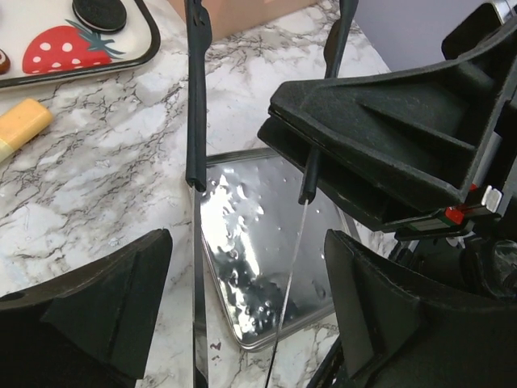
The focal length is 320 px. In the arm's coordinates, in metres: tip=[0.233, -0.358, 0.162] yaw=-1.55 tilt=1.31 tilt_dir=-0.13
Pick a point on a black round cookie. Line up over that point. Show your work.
Black round cookie: at (105, 16)
Where the gripper would land: (170, 280)
Error right in the image ≈ -0.093 m
Error up in the image ≈ 0.234 m
Image right, in the arm's axes = (cos(yaw), sin(yaw)) = (cos(-1.55), sin(-1.55)) = (0.021, -1.000)
Image up, in the arm's axes = (-sin(yaw), cos(yaw)) = (1.000, 0.021)
Move = error right × image right + error up × image up = -0.093 × (0.021, -1.000) + 0.234 × (1.000, 0.021) = (0.232, 0.098) m
New position = tip + move = (0.233, -0.358) + (0.232, 0.098) = (0.465, -0.260) m
Distance to move = √(0.232² + 0.098²) = 0.252 m
Lined up before moving (within 0.02 m)? 0.252 ≥ 0.02, so no
